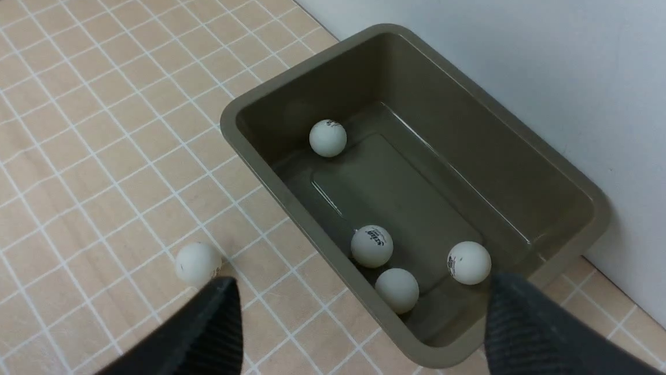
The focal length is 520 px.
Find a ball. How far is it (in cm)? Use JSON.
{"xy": [469, 259], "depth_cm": 47.4}
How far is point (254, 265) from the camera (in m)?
0.500
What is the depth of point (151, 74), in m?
0.621
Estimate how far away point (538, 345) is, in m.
0.092
